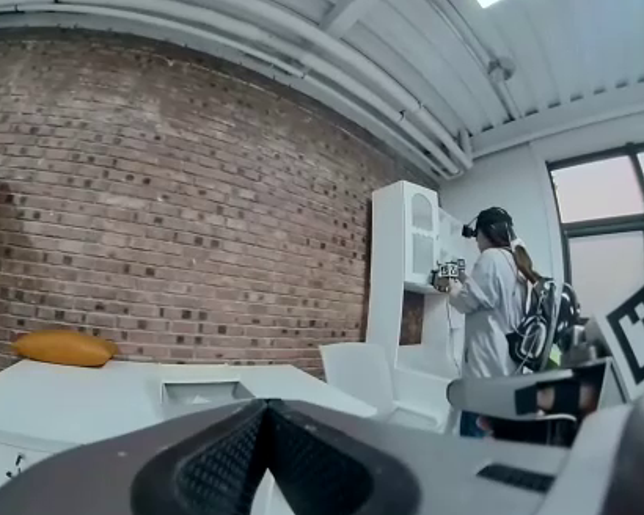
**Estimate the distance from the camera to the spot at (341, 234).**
1.59 meters.

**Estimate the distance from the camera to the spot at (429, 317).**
1.99 meters.

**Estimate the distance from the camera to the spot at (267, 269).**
1.22 meters.

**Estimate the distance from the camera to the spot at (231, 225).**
1.12 meters.

